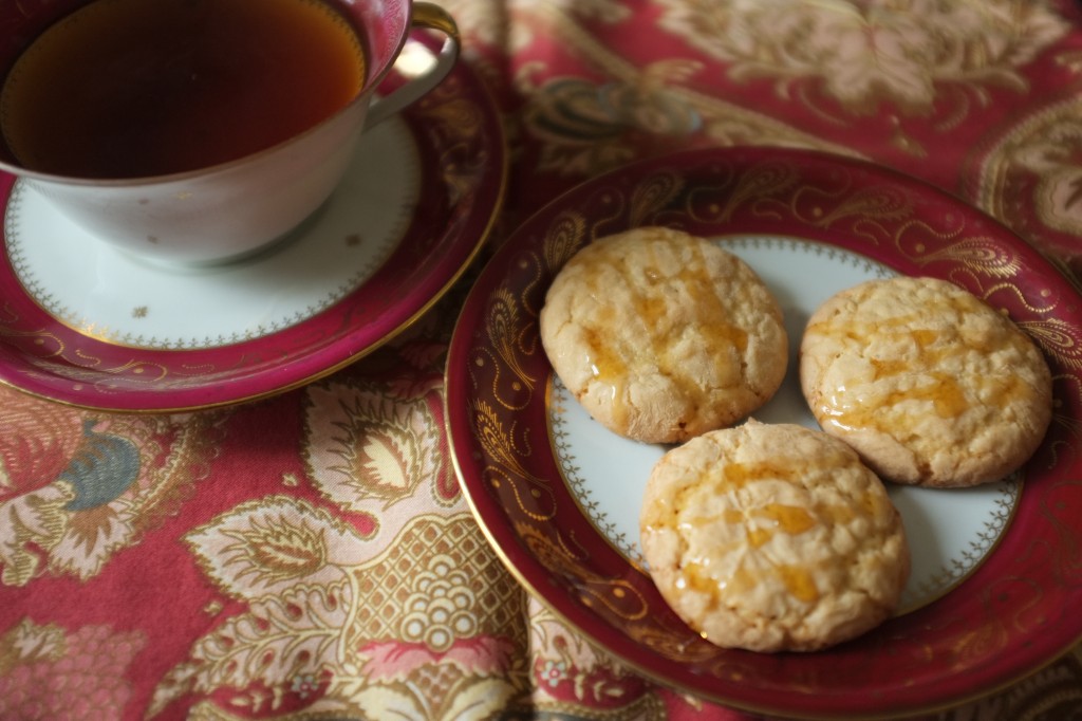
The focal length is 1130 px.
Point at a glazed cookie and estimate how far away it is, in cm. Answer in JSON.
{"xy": [773, 539], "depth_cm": 25.7}
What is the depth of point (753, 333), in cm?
29.8
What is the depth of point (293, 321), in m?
0.301
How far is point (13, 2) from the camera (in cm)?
31.4
